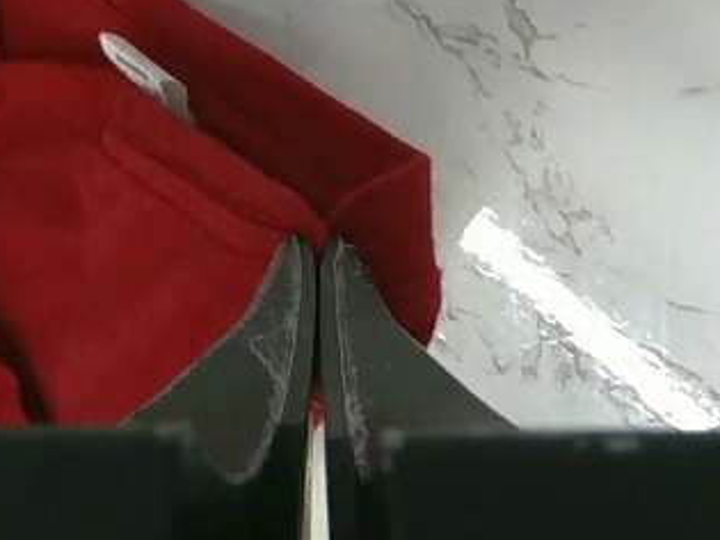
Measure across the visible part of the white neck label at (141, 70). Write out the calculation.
True size ≈ 3.1 cm
Edges: (98, 36), (191, 110)
Size in pixels = sqrt((191 - 98)^2 + (110 - 36)^2) = 119 px
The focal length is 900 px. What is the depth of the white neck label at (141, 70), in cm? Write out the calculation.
Distance from the camera = focal length * true size / size in pixels = 900 * 3.1 / 119 = 23.4 cm
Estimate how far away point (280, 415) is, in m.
0.080
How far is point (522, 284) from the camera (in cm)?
21.4
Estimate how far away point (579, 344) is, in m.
0.212
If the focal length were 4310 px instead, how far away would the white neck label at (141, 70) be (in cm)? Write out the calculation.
Distance from the camera = focal length * true size / size in pixels = 4310 * 3.1 / 119 = 112.3 cm
